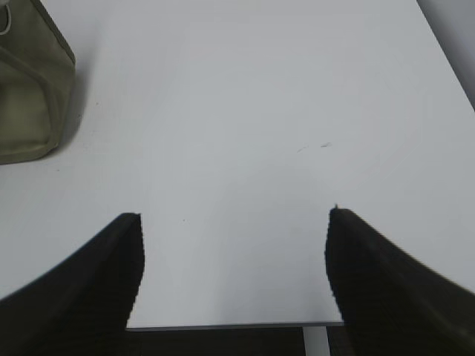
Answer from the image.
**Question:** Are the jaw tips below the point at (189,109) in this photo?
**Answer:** Yes.

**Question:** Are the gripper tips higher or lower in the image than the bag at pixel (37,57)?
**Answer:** Lower.

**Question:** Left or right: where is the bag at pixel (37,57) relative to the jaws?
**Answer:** Left.

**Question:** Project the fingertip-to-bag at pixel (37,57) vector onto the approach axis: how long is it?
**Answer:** 30.9 cm.

